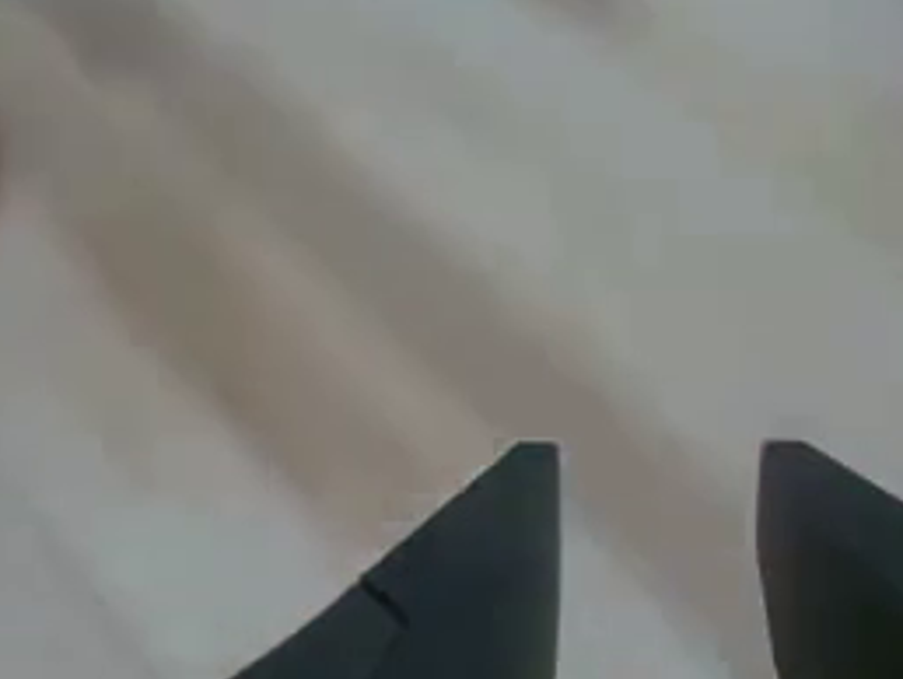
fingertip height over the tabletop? 0.151 metres.
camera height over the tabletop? 0.248 metres.
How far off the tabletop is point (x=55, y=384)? 0.000 metres.
